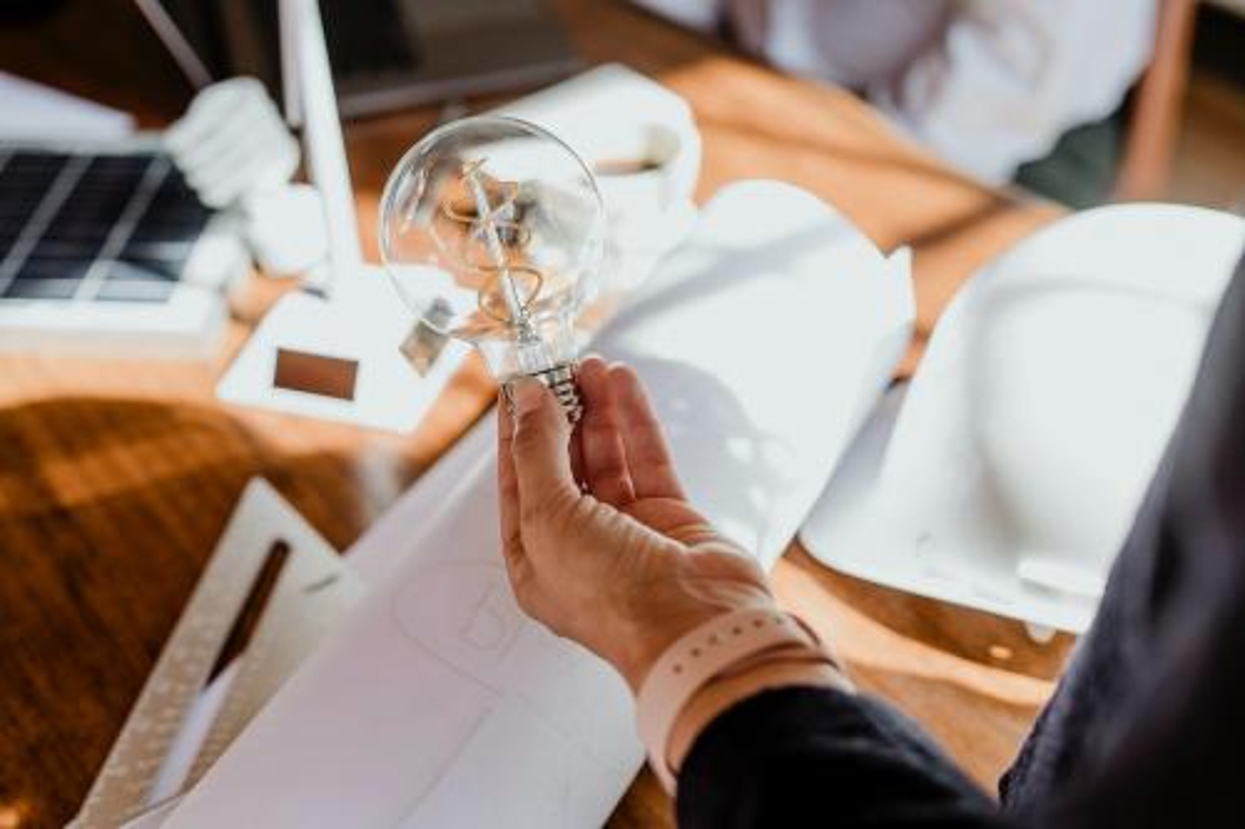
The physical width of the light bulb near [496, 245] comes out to 7.9 centimetres.
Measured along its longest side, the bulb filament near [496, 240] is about 6.5 centimetres.
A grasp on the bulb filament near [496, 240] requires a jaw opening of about 2.4 centimetres.
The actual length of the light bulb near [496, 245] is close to 11.4 centimetres.
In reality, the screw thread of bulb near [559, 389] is 2.5 centimetres wide.
